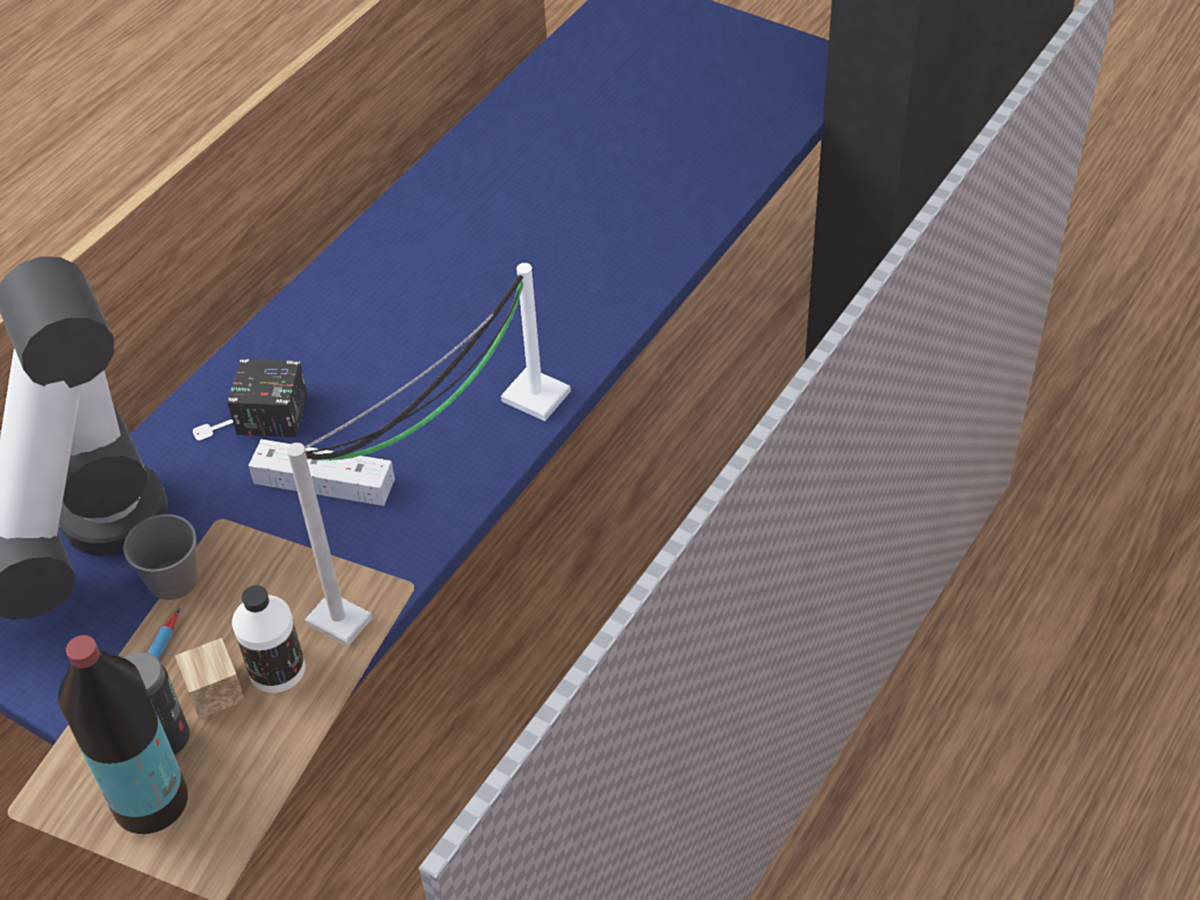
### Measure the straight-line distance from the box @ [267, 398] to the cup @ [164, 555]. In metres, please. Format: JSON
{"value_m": 0.26}

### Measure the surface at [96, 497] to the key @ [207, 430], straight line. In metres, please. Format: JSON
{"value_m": 0.24}

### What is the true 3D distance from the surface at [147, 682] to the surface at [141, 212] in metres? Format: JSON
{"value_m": 0.83}

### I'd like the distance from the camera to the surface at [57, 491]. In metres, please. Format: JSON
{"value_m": 2.11}

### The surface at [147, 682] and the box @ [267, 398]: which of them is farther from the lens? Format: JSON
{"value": "box @ [267, 398]"}

